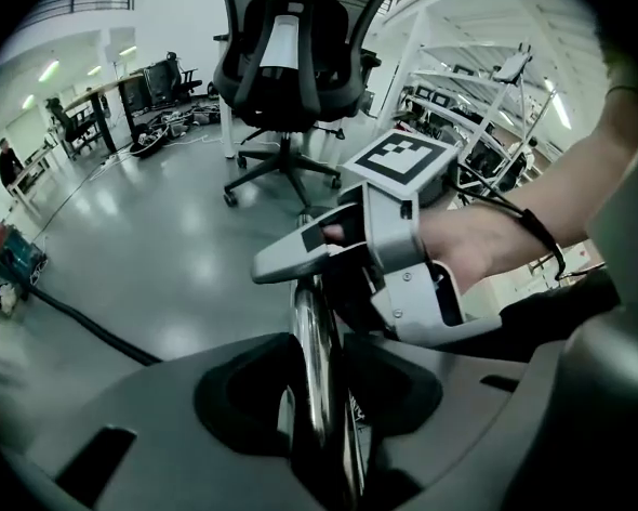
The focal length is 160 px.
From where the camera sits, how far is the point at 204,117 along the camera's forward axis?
4.122ft

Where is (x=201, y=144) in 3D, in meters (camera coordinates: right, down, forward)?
(-0.991, -0.942, 1.041)

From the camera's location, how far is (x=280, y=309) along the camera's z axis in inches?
20.63

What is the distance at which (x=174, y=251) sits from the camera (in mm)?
536

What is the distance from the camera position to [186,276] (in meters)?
0.50

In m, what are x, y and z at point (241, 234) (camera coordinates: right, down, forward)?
(-0.326, -0.089, 0.648)

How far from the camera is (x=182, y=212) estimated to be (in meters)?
0.64

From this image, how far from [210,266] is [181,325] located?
23.1 centimetres

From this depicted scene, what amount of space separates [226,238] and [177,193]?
49.2 centimetres

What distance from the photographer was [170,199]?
0.67m

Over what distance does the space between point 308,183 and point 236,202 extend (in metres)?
0.45

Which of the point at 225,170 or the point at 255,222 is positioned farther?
the point at 225,170

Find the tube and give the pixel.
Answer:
[316, 349]

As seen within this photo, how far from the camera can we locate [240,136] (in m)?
1.21

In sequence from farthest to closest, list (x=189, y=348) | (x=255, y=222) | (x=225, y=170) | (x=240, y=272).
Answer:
(x=225, y=170) → (x=255, y=222) → (x=240, y=272) → (x=189, y=348)

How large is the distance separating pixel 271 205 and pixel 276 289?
0.44 metres

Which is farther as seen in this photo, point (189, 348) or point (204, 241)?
point (204, 241)

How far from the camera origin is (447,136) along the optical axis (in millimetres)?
1331
